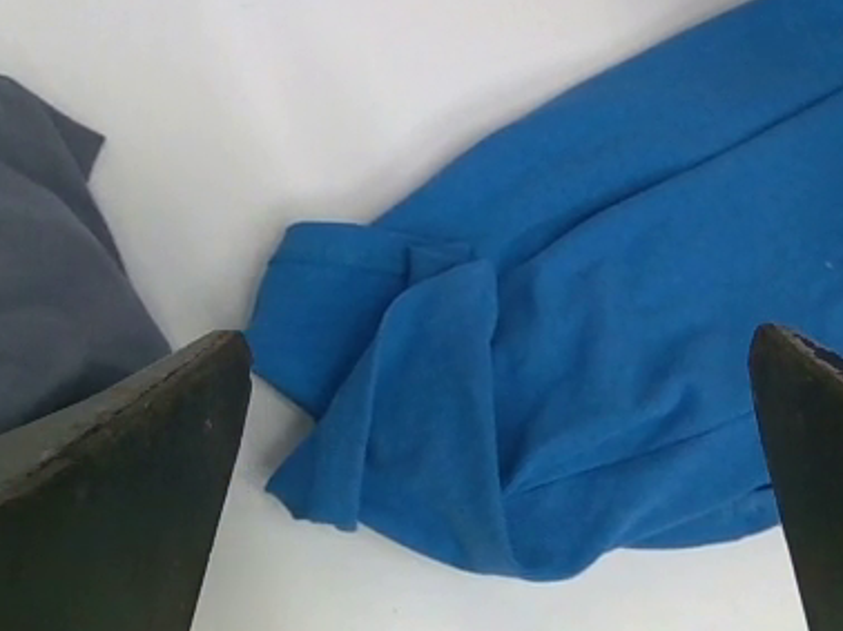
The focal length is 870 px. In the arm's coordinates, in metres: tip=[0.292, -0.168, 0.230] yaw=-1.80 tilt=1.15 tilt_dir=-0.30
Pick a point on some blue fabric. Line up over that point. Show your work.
Blue fabric: at (511, 353)
Spot straight below the gripper: (422, 422)
Gap right in the image ≈ 0.036 m
Gap up in the image ≈ 0.028 m
Image right, in the arm's axes = (cos(yaw), sin(yaw)) = (cos(-1.80), sin(-1.80)) = (-0.227, -0.974)
Image up, in the arm's axes = (-sin(yaw), cos(yaw)) = (0.974, -0.227)
Move = gap right × image right + gap up × image up = 0.036 × (-0.227, -0.974) + 0.028 × (0.974, -0.227) = (0.019, -0.041) m
Goal = tip + move = (0.292, -0.168) + (0.019, -0.041) = (0.311, -0.209) m
Length of the move = √(0.019² + (-0.041)²) = 0.045 m
Lined up to begin with (within 0.02 m)? 0.045 ≥ 0.02, so no
